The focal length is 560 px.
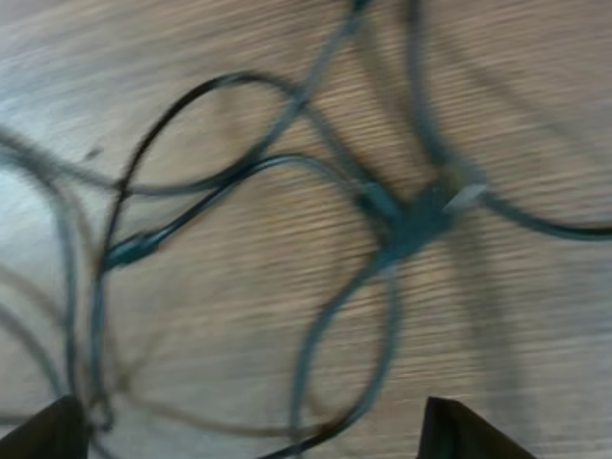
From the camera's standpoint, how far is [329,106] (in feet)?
0.66

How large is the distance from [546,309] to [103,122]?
18.1 centimetres

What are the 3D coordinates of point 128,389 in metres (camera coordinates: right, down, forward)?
(-0.075, 0.068, 0.229)

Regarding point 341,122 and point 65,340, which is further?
point 65,340

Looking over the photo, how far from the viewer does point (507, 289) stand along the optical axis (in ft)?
0.68

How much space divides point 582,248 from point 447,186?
5.2 cm

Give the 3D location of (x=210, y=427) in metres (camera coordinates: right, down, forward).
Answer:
(-0.040, 0.082, 0.229)

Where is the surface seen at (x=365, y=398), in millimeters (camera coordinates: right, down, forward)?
(23, 66, 220)

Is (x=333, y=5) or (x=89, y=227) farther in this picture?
(x=89, y=227)

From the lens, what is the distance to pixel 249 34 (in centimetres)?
19.9

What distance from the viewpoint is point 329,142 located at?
8.01 inches

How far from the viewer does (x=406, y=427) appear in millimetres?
221

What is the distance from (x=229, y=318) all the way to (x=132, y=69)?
104mm

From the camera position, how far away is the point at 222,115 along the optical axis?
20.5 centimetres

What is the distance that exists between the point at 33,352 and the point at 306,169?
142 millimetres

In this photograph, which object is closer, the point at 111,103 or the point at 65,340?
the point at 111,103

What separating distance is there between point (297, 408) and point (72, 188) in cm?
12.7

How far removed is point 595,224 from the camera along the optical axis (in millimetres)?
201

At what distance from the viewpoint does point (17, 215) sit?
21.9 centimetres

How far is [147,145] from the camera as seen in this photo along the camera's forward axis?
21.0 cm

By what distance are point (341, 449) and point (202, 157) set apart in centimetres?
12.9
